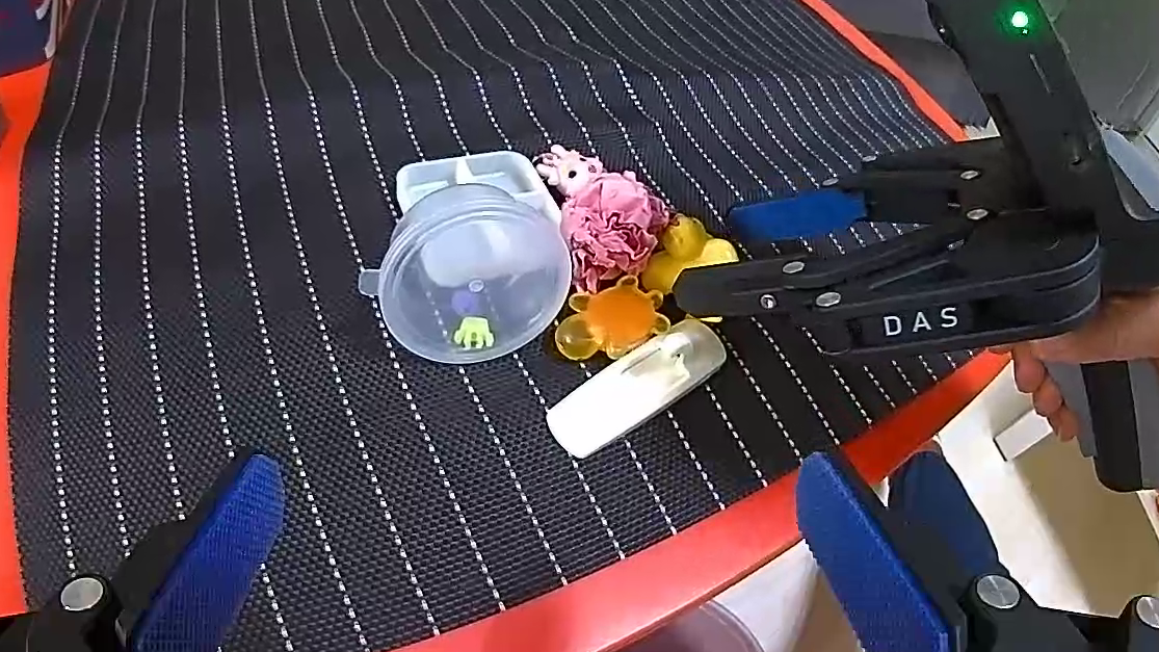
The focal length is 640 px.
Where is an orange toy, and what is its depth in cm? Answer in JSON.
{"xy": [622, 316], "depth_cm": 22.6}
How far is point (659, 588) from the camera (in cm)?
17.7
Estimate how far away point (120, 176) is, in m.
0.22
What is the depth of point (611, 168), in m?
0.29
